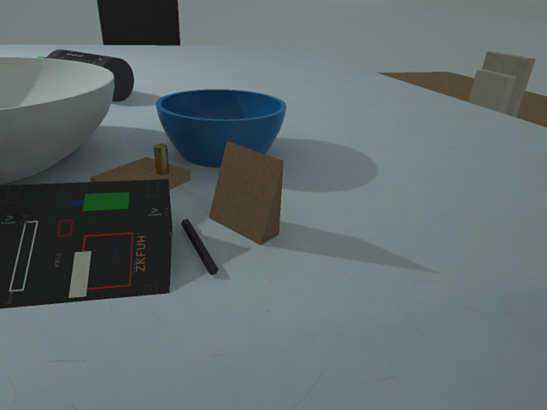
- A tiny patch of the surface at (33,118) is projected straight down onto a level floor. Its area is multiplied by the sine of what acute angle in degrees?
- approx. 8 deg
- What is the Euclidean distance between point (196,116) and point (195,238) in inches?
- approx. 8.7 inches
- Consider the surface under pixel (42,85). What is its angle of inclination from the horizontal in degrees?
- approx. 61 deg
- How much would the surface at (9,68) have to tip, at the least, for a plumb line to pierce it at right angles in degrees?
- approx. 77 deg
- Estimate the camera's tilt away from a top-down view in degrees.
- approx. 62 deg
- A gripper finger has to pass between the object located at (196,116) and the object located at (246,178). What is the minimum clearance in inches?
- approx. 2.5 inches
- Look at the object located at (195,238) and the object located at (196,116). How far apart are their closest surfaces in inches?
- approx. 3.8 inches
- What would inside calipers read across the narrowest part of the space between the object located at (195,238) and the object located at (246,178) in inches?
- approx. 0.7 inches
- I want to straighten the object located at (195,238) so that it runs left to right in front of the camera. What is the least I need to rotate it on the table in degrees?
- approx. 63 deg
